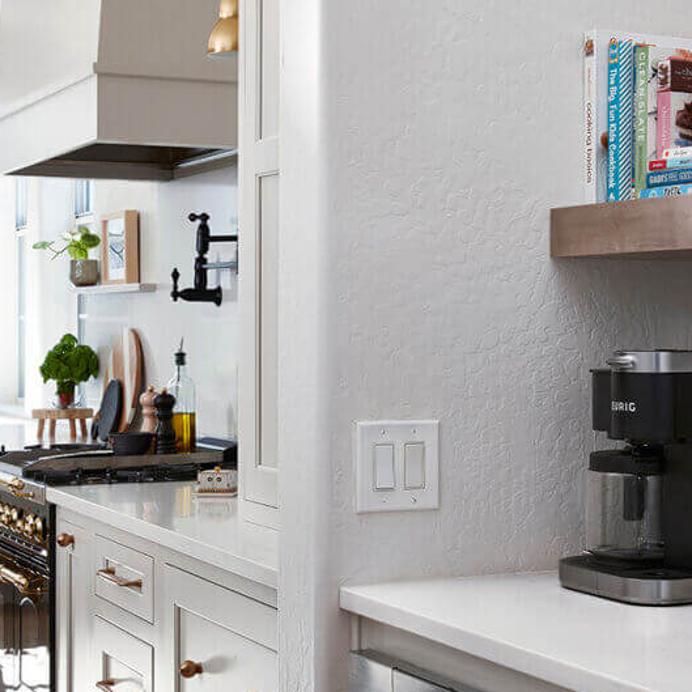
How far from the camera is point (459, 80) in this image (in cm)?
179

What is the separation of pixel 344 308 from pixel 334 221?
0.11m

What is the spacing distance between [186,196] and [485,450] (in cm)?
260

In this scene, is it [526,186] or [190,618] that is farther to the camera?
[190,618]

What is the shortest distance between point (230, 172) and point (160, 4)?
60 cm

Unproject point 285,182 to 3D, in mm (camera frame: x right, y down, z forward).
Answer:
(-82, -223, 1797)

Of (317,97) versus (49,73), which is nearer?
(317,97)

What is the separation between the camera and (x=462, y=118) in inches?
70.5

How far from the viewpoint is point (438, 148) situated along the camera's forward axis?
1.78m

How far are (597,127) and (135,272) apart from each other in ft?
9.75

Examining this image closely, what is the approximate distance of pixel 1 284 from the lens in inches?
252

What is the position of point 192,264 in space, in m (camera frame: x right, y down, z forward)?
(-0.50, -0.26, 4.27)

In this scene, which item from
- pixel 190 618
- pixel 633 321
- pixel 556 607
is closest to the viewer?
pixel 556 607

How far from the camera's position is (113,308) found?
16.2 feet

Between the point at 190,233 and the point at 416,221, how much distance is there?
2.54 m

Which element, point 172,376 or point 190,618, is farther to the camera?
point 172,376

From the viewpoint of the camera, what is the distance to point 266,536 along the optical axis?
227 cm

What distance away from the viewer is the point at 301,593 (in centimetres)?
175

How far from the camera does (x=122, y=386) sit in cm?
462

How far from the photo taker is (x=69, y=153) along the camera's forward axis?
3.91 metres

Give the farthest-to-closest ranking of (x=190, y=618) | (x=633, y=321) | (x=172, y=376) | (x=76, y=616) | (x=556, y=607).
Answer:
(x=172, y=376) → (x=76, y=616) → (x=190, y=618) → (x=633, y=321) → (x=556, y=607)

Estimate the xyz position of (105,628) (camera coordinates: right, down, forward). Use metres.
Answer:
(-0.50, 0.58, 2.72)

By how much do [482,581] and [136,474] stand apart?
5.52 feet
